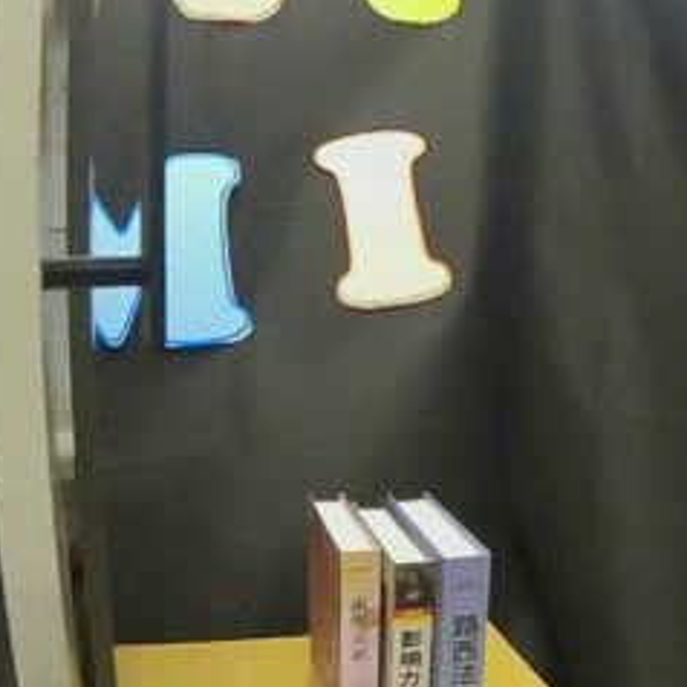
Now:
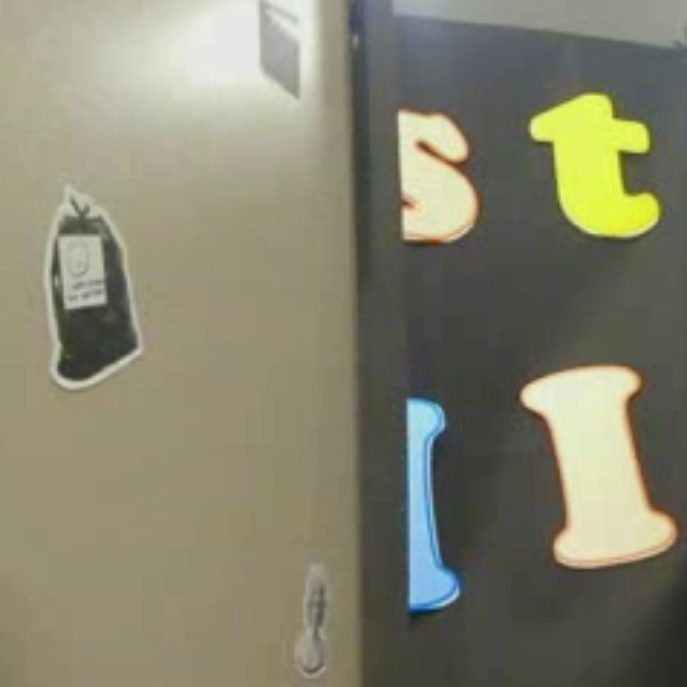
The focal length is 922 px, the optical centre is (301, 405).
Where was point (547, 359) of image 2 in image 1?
[340, 124]
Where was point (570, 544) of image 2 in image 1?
[351, 286]
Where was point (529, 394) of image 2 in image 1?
[321, 153]
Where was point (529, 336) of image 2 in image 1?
[325, 104]
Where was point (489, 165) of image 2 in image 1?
out of view
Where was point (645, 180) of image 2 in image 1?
out of view
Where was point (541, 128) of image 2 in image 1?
out of view
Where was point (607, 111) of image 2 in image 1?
out of view
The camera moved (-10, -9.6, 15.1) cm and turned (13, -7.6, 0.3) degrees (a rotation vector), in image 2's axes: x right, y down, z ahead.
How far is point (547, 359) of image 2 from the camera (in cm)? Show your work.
Same point in image 1: (340, 124)
Lens distortion: too large to triangulate
Depth ≈ 120.6 cm
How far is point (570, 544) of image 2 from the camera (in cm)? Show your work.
Same point in image 1: (351, 286)
Lens distortion: too large to triangulate
Depth ≈ 112.4 cm
